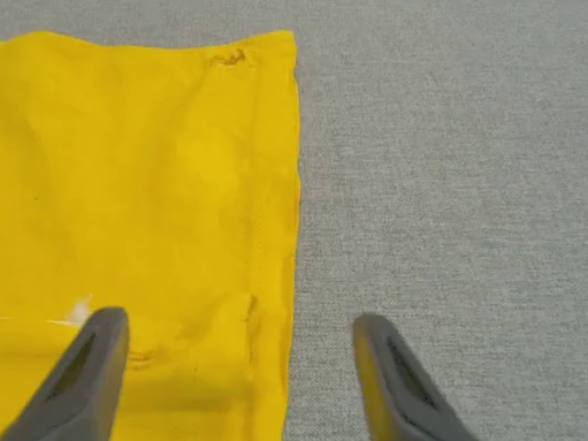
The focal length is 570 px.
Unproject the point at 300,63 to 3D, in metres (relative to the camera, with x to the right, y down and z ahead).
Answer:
(0.003, -0.073, 0.277)

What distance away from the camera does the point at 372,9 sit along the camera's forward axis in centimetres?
32.3

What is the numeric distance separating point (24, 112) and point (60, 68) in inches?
1.16

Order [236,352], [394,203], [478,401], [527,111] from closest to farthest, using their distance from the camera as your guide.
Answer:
[236,352]
[478,401]
[394,203]
[527,111]

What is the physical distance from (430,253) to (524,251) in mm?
32

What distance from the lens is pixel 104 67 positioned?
255 millimetres

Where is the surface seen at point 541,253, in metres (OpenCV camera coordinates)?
(0.083, 0.012, 0.203)

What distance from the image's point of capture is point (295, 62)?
279 millimetres

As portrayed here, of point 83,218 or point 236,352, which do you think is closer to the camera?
point 236,352

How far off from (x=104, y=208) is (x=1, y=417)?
0.081 metres

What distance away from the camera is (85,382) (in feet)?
0.266

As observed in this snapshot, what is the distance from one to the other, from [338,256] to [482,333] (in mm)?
50

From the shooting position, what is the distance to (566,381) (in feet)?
0.563

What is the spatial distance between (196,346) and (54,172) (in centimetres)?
10.8

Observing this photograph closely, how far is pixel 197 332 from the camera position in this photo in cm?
14.7

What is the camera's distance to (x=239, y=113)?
9.37 inches

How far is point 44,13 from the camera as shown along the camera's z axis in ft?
1.037

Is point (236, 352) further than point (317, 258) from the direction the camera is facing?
No

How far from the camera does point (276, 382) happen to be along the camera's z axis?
15.9cm

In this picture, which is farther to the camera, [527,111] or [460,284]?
[527,111]

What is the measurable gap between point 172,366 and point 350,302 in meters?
0.065

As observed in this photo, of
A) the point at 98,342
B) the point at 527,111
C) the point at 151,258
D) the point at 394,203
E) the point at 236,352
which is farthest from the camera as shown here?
the point at 527,111

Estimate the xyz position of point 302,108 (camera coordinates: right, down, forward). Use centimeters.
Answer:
(0.3, -4.7, 25.1)
